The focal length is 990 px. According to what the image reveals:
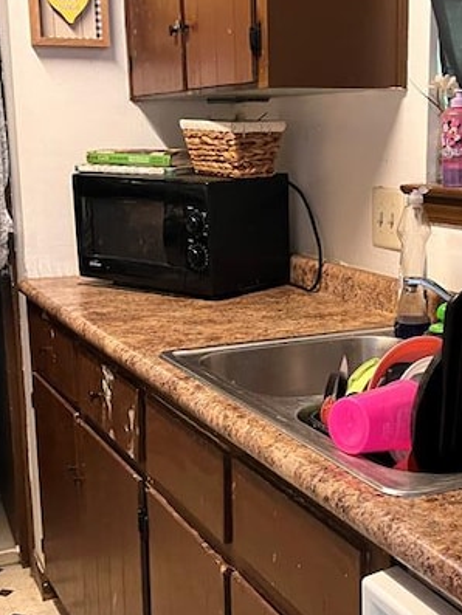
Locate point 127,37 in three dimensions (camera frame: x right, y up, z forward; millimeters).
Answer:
(-265, 701, 2658)

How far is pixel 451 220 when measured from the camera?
1.81 m

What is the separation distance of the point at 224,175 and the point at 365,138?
36 centimetres

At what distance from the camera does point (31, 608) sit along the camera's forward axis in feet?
9.07

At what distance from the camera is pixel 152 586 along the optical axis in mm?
1766

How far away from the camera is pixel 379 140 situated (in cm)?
208

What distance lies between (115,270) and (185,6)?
0.63 m

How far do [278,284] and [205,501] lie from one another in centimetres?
101

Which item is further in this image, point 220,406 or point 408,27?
point 408,27

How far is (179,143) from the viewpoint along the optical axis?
9.19 ft

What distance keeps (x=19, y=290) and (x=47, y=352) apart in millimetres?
309

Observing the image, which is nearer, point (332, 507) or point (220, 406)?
point (332, 507)

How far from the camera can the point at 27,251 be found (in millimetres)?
2686

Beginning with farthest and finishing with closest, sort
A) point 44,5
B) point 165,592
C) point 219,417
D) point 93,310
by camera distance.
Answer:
point 44,5, point 93,310, point 165,592, point 219,417

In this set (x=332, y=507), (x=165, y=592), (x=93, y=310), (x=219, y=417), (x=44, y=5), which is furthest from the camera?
(x=44, y=5)

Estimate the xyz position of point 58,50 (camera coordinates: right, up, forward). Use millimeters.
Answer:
(-438, 656, 2623)

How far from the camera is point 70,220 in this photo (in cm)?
271

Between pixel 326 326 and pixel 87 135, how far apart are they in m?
1.08

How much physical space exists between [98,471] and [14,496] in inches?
43.8

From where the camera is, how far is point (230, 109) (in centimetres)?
276

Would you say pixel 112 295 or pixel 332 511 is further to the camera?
pixel 112 295

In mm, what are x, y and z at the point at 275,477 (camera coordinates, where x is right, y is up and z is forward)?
(55, -213, 1232)

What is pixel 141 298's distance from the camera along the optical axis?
7.60 ft
